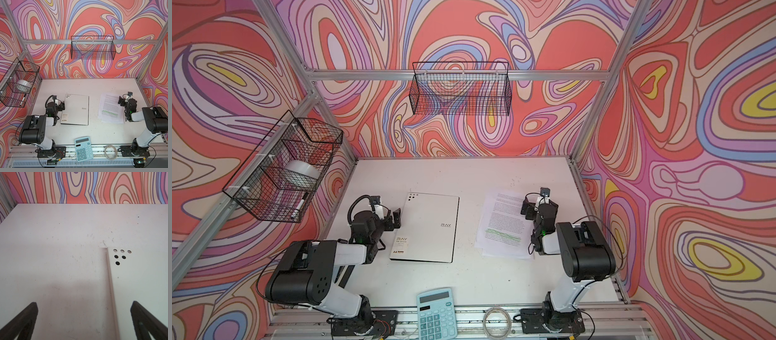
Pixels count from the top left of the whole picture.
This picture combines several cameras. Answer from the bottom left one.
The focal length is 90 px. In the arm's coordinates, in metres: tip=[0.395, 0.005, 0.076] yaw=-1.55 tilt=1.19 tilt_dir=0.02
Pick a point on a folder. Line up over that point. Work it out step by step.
Folder: pixel (157, 288)
Spot straight below the gripper: (81, 320)
Gap right in the image ≈ 0.136 m
Gap up in the image ≈ 0.043 m
Image right, in the arm's axes = (cos(yaw), sin(yaw)) = (cos(-1.55), sin(-1.55)) = (0.021, -1.000)
Image up, in the arm's axes = (-sin(yaw), cos(yaw)) = (1.000, 0.021)
Move = gap right × image right + gap up × image up = 0.136 × (0.021, -1.000) + 0.043 × (1.000, 0.021) = (0.046, -0.135) m
Target = tip + move = (0.395, 0.005) + (0.046, -0.135) = (0.441, -0.130) m
Distance to move = √(0.046² + (-0.135)²) = 0.143 m
Lined up already (within 0.02 m)? 0.143 ≥ 0.02, so no
